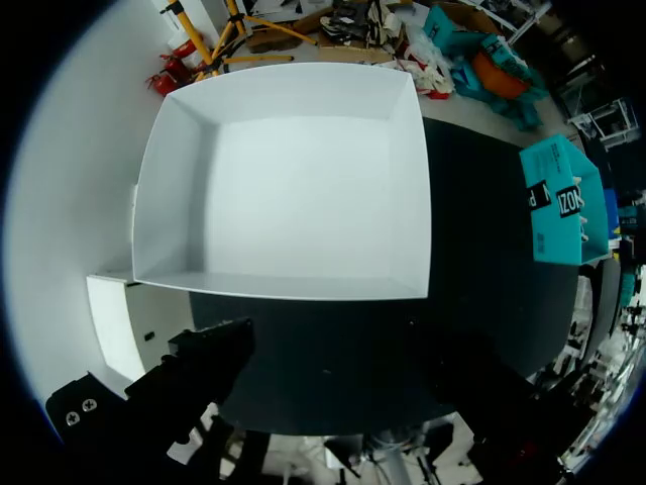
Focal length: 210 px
(1) Say the depth of point 431,165. Reply in plain English.
Solution: Looking through the camera, point 431,165 is about 13.6 in away.
(2) Which is closer to where the photo was taken from, point 481,126 or point 288,187? Reply in plain English.
Solution: Of point 481,126 and point 288,187, the camera is closer to point 288,187.
(3) Tell me how far into the scene point 323,137 sits, measured from the camera. Reply in plain English.
Solution: The z-distance from the camera to point 323,137 is 13.3 in.
(4) Which is further into the scene, point 306,103 or point 487,175? Reply in plain English.
Solution: Of point 306,103 and point 487,175, the camera is farther from point 487,175.
(5) Estimate depth: point 261,240. Reply in plain English.
Solution: Along the camera's viewing axis, point 261,240 is 13.5 in out.
